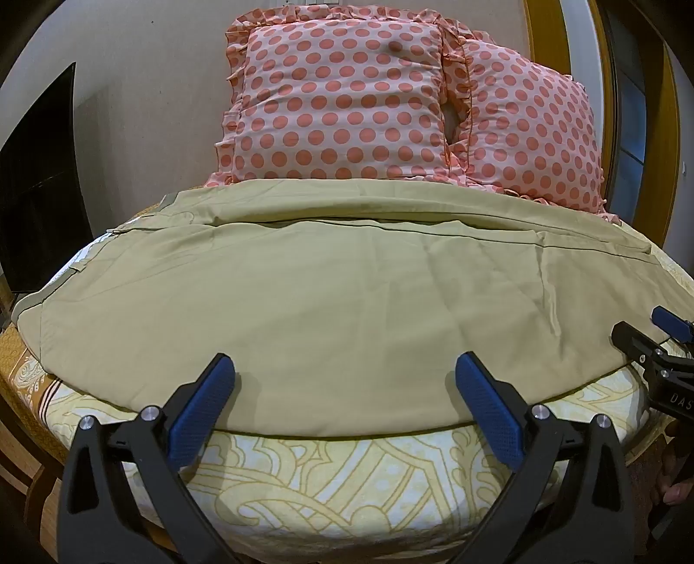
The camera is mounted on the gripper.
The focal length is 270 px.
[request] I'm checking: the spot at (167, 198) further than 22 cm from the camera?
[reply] yes
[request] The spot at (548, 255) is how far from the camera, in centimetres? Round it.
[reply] Looks like 22 cm.
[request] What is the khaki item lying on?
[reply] It is lying on a surface covered with a cream and yellow patterned cloth.
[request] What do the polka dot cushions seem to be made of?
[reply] Soft fabric
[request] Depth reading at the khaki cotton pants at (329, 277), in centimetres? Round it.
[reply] Roughly 18 cm from the viewpoint.
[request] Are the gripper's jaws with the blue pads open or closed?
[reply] The gripper is open, with its two blue-padded jaws spread apart.
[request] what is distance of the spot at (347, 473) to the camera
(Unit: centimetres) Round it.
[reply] 8 cm, roughly.
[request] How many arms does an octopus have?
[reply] An octopus has eight arms.
